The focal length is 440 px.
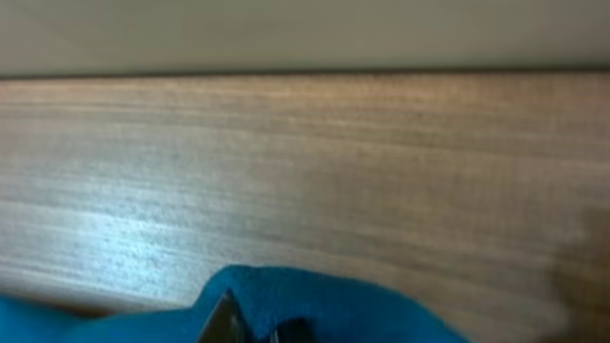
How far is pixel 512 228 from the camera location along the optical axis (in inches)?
9.06

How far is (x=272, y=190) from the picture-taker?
0.861ft

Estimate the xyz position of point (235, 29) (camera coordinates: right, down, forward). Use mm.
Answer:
(-33, -68, 207)

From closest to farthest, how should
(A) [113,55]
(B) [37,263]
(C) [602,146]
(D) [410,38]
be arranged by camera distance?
(D) [410,38] < (C) [602,146] < (A) [113,55] < (B) [37,263]

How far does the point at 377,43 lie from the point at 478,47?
47 mm

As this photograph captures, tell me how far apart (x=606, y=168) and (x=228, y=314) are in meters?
0.220

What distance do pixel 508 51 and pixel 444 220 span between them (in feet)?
0.292

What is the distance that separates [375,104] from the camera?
0.259 metres

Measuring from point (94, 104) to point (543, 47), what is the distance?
10.96 inches

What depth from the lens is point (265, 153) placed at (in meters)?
0.268

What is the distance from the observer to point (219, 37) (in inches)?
8.63

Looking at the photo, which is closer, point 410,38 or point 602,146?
point 410,38

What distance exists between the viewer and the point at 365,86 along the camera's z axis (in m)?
0.261

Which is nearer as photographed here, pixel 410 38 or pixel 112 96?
pixel 410 38

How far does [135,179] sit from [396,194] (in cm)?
16.6

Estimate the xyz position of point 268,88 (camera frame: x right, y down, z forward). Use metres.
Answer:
(-0.023, -0.052, 0.276)

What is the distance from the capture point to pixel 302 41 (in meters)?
0.217

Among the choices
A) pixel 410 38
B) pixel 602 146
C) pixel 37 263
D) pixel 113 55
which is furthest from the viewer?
pixel 37 263

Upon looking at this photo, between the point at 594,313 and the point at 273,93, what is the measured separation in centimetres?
19.7

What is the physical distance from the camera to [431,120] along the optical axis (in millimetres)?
250

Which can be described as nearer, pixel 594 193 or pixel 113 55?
pixel 594 193

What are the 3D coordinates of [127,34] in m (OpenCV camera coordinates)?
(-0.094, -0.072, 0.223)

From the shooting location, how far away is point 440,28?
0.637 ft
